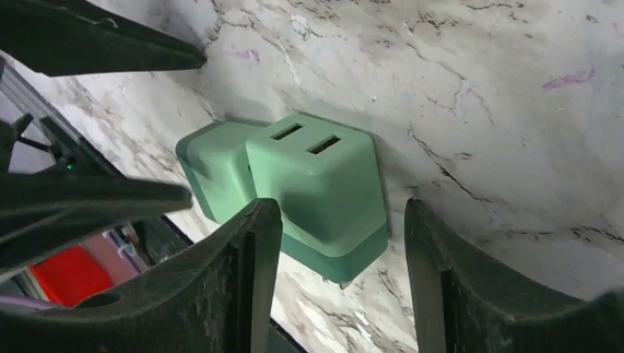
Prompt: Of the point at x=388, y=348 and the point at x=219, y=315, which has the smaller depth?
Response: the point at x=219, y=315

Prompt: How far from the camera would you say the point at x=550, y=142 is, in centimetres?
Response: 10.2 centimetres

Prompt: Estimate the true distance between the point at x=550, y=142 and the point at x=388, y=348. [centimetres]
Response: 14.1 centimetres

Prompt: What's the length of the vector from the point at x=258, y=18 to the point at x=223, y=46, in centimetres?
Response: 3.1 centimetres

Prompt: distance from camera to the point at x=492, y=283, in centimetres?
Response: 7.8 centimetres

Prompt: So is the point at x=351, y=284 further from the camera than 10 centimetres, would you say? Write 1 for yes and 0 for no.
Response: 1

Prompt: In terms of distance to the camera, which is greater: the point at x=258, y=18 or the point at x=223, y=46?
Response: the point at x=223, y=46

